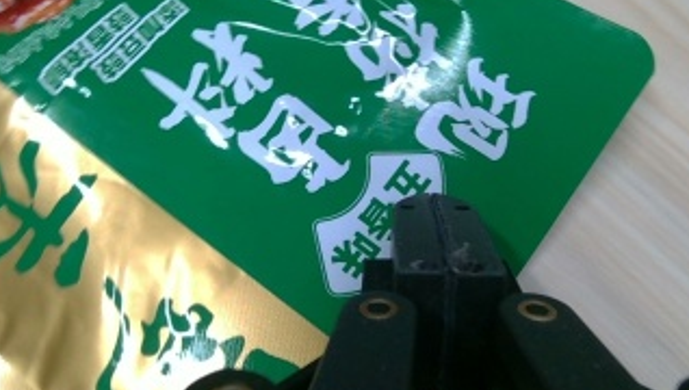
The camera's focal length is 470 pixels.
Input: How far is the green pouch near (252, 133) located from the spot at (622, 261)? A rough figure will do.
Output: My estimate is 10 cm.
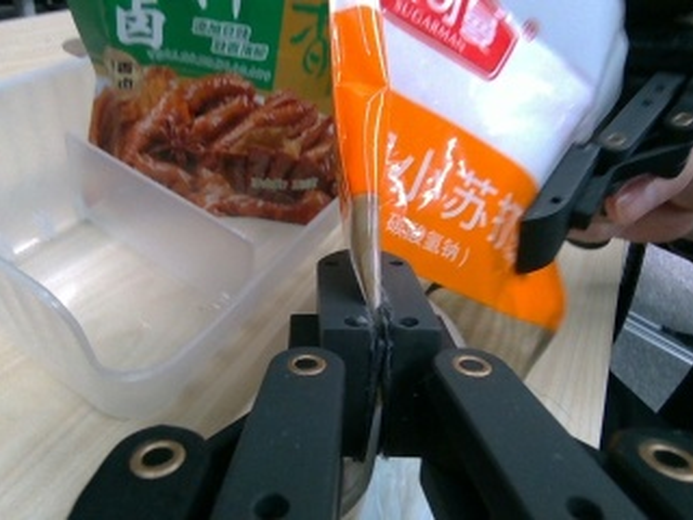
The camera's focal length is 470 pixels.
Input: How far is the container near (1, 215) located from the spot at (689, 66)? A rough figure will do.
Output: My estimate is 32 cm.
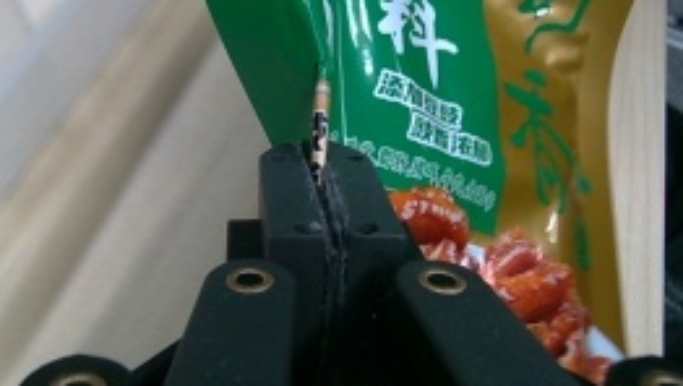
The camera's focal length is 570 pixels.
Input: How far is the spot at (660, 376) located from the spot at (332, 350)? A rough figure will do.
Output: My estimate is 4 cm.
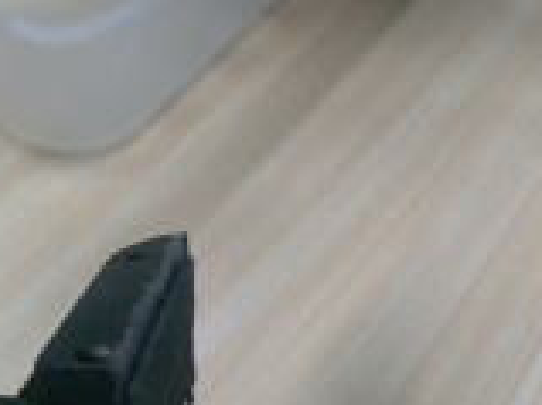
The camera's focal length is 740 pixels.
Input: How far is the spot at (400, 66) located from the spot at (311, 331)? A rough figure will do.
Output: My estimate is 9 cm.
